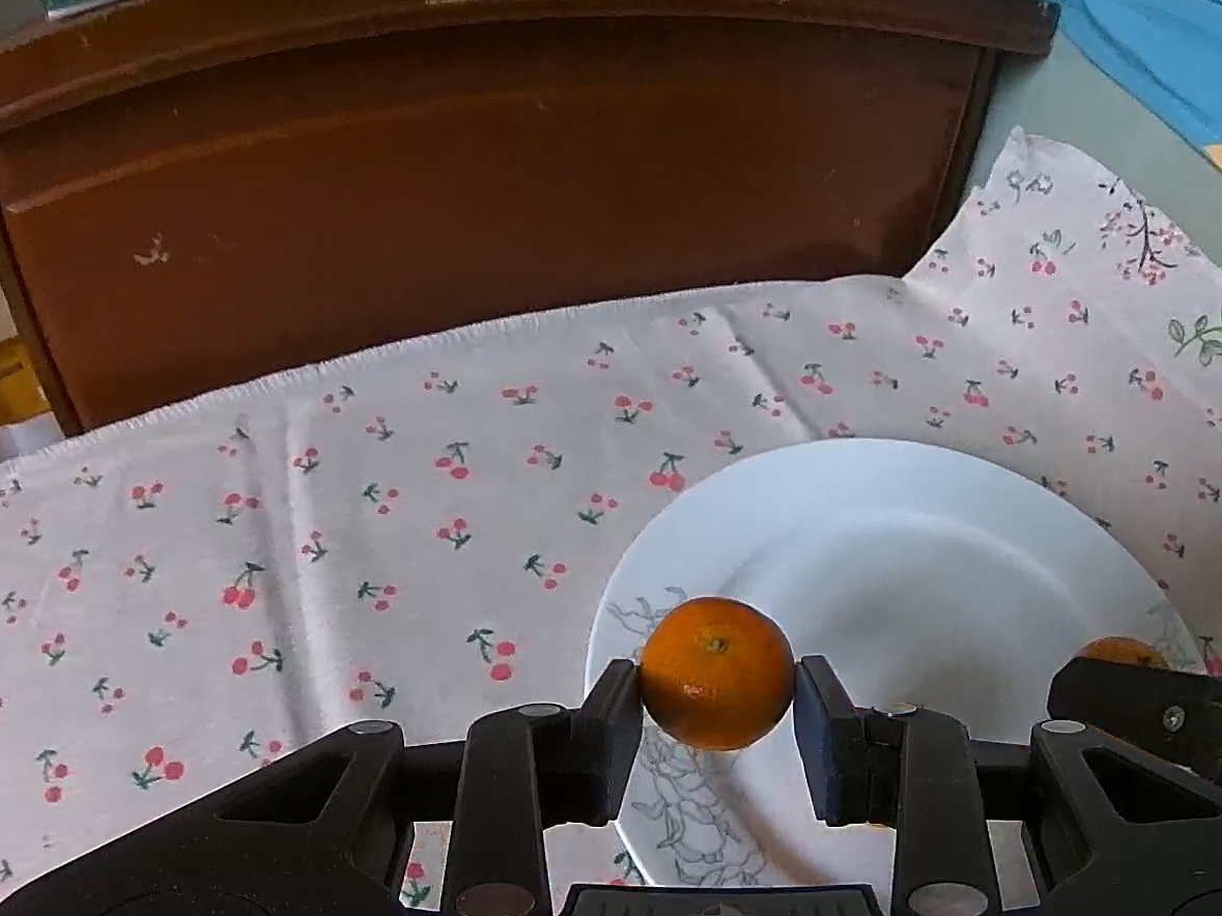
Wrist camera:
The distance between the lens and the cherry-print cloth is 0.234 m.
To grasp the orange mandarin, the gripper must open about 0.029 m.
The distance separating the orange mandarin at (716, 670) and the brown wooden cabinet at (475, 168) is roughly 0.217 m.
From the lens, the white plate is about 0.267 m away.
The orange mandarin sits 0.138 m from the camera.
